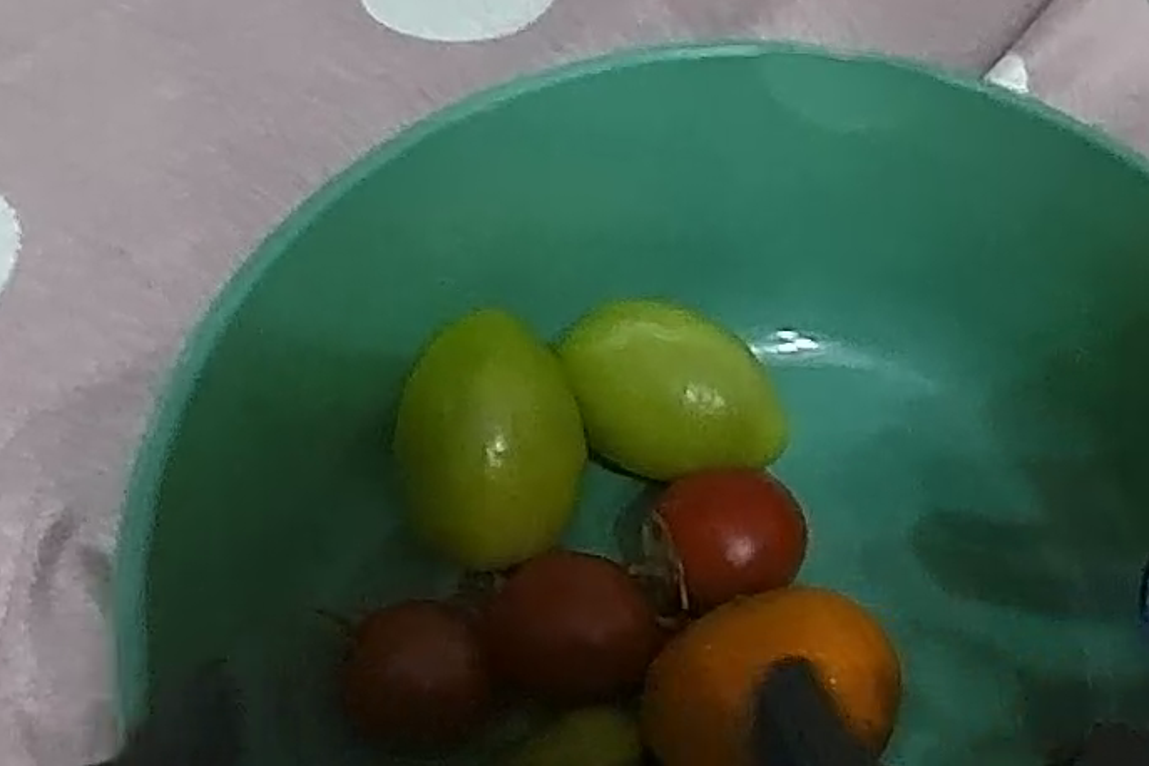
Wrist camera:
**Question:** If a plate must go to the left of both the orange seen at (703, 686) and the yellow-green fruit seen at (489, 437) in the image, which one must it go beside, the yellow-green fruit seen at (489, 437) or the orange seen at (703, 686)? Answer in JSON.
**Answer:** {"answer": "the yellow-green fruit"}

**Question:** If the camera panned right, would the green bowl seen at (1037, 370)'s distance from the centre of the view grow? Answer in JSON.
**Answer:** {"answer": "no"}

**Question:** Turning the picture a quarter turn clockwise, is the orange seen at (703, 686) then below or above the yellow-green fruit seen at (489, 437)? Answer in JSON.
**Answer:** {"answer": "below"}

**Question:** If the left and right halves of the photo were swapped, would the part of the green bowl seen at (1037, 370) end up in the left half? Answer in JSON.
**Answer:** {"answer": "yes"}

